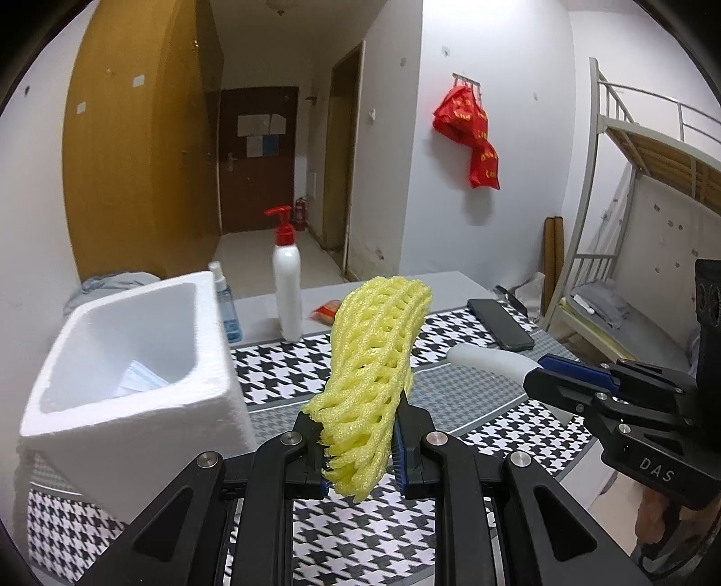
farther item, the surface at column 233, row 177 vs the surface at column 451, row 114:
the surface at column 233, row 177
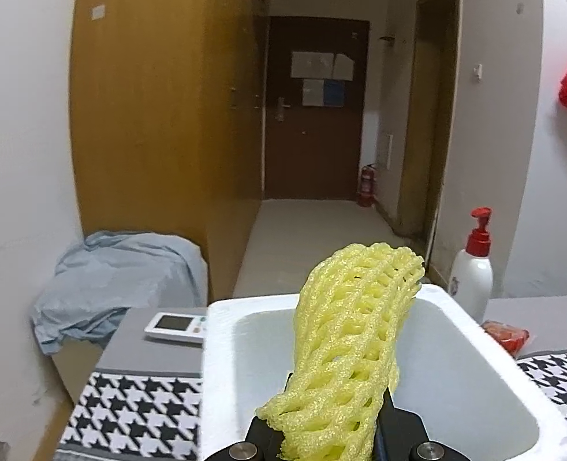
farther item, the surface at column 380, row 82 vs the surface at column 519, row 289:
the surface at column 380, row 82
